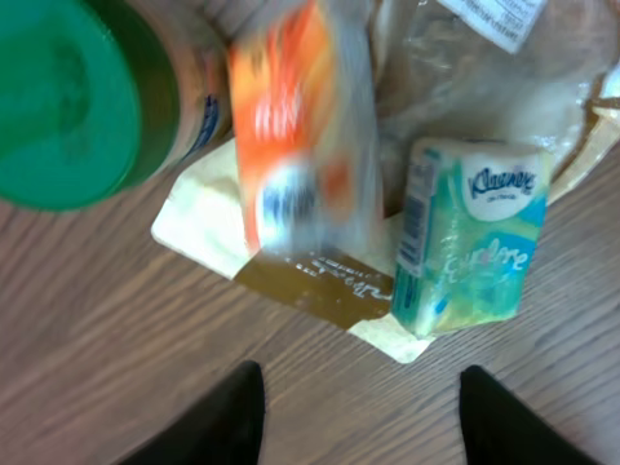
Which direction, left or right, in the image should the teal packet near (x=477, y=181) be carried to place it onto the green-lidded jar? left
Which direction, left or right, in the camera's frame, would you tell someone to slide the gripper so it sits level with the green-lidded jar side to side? left
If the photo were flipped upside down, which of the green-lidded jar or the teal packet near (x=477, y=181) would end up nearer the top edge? the teal packet
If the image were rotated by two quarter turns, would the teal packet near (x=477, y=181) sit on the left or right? left
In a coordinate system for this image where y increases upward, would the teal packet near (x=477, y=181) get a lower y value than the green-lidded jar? yes
